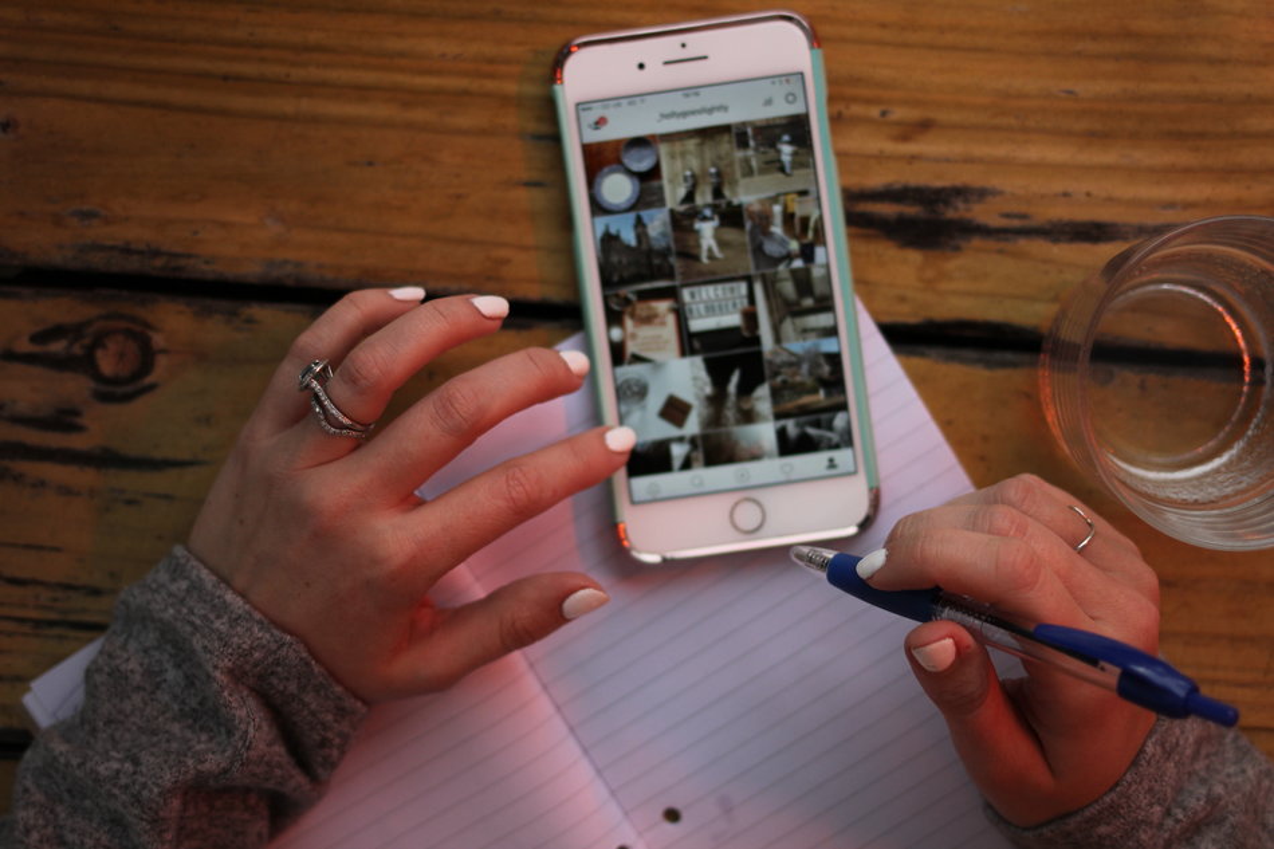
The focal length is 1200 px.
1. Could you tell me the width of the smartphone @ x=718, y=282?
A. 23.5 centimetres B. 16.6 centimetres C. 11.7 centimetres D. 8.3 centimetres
D
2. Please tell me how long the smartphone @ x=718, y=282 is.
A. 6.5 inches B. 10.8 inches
A
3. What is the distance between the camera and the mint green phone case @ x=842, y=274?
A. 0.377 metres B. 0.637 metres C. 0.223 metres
A
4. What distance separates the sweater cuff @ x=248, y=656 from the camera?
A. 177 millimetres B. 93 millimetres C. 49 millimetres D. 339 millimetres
D
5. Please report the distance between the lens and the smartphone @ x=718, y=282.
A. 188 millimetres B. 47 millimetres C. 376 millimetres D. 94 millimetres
C
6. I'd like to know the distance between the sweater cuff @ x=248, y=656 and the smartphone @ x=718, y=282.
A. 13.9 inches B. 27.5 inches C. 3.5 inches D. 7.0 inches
D
